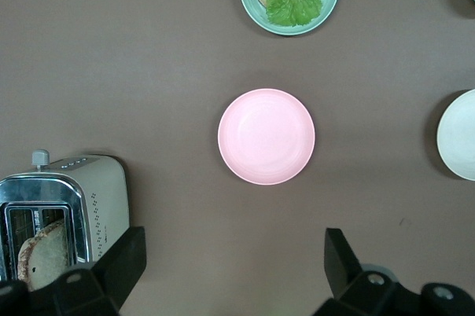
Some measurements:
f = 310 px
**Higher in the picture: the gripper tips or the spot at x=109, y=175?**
the spot at x=109, y=175

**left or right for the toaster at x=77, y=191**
left

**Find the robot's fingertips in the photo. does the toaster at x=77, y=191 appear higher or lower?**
higher

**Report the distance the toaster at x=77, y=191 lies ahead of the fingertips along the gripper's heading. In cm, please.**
roughly 32.3 cm

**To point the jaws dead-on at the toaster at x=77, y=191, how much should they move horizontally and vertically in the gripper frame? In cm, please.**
left 27.8 cm, then down 6.4 cm

